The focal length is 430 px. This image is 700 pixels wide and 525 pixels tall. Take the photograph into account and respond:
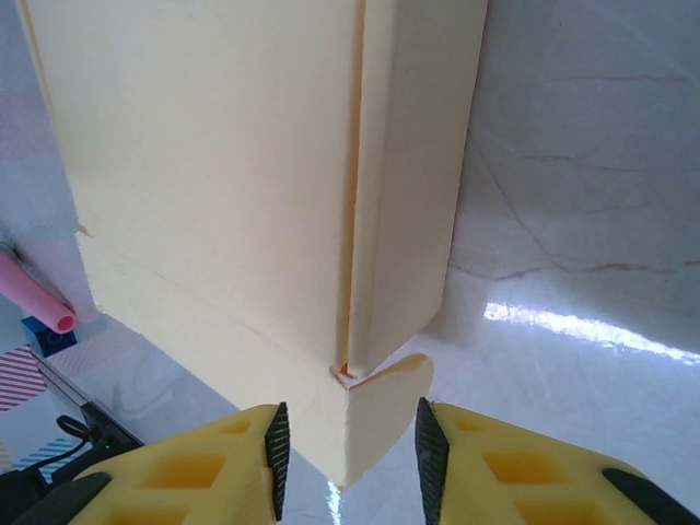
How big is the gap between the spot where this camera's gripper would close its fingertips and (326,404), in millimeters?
16

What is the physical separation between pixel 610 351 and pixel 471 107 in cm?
7.0

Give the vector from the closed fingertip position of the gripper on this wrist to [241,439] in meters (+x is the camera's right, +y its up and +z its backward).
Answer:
(-0.019, 0.005, 0.020)

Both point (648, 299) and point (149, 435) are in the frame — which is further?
point (149, 435)

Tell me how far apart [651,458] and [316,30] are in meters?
0.128

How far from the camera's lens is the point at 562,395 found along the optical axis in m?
0.118

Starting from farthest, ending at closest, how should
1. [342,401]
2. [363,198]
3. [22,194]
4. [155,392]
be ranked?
1. [22,194]
2. [155,392]
3. [342,401]
4. [363,198]

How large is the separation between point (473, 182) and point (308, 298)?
0.053 m

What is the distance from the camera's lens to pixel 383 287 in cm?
9.3

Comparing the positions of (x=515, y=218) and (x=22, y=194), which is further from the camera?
(x=22, y=194)

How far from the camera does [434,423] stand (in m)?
0.077

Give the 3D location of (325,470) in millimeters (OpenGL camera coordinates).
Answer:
(-5, -57, -119)

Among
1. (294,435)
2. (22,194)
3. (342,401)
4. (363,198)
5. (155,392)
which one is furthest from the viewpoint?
(22,194)

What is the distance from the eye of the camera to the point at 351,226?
0.276 feet

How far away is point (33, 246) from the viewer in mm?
424

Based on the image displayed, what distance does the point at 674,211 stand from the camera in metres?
0.088

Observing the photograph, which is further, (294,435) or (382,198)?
(294,435)

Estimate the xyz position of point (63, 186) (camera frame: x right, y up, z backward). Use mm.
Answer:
(-203, 56, -307)

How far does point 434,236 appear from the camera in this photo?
0.109 m

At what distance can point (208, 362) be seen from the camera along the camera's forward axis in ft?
0.469

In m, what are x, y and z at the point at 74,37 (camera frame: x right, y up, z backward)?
(-0.083, 0.069, -0.130)

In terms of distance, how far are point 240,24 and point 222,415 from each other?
24.2 cm

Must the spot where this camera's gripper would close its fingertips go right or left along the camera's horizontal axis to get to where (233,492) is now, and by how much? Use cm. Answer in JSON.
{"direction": "left", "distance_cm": 1.7}

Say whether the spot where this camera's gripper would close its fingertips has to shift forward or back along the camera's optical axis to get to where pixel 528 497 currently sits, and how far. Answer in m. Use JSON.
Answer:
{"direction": "back", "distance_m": 0.036}

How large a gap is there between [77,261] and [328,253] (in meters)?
0.341

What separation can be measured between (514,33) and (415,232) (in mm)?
49

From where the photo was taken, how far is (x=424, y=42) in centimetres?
7.8
